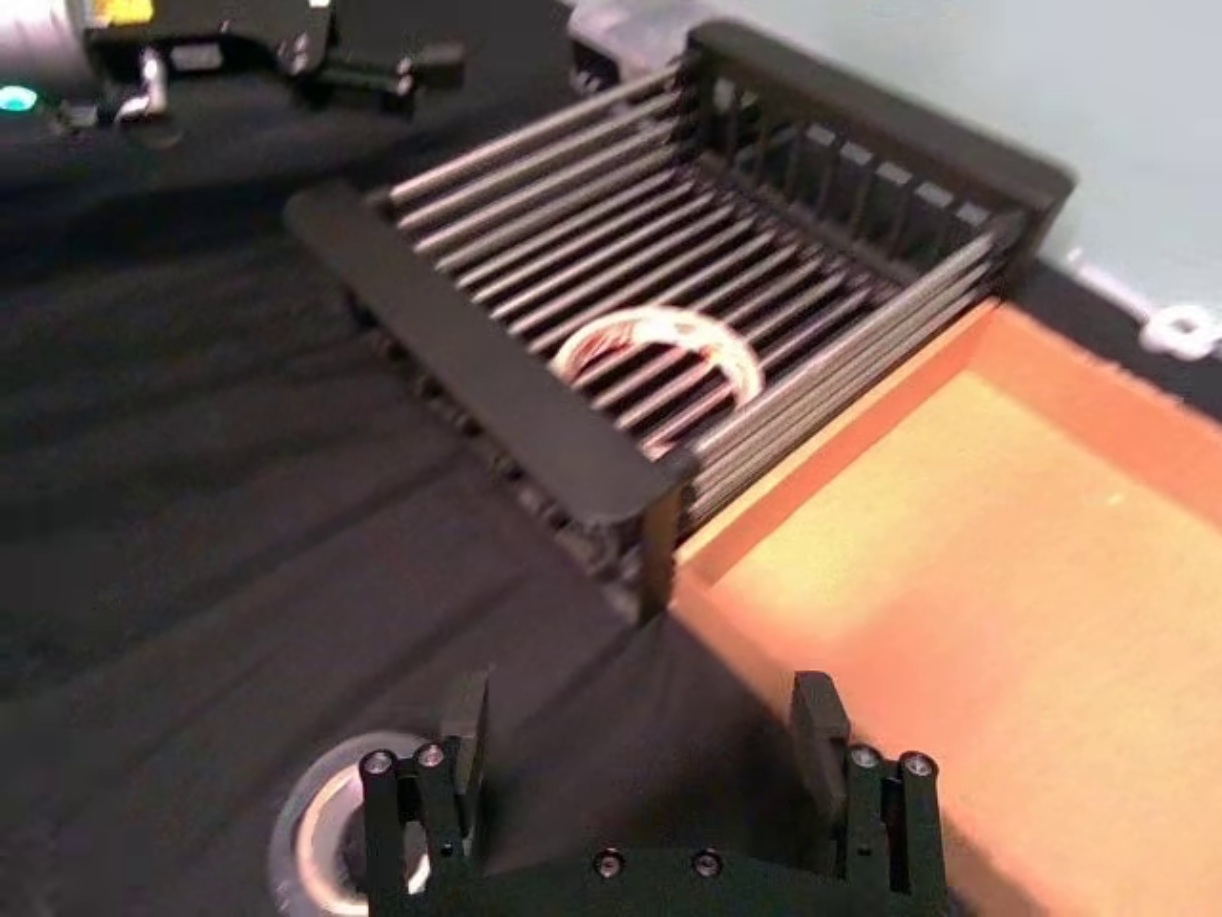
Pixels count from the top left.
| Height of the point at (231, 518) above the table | 0.0 cm. |
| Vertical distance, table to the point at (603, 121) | 6.0 cm. |
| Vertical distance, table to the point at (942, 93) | 5.4 cm. |
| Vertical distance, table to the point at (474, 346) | 8.6 cm. |
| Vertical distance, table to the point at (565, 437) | 8.7 cm. |
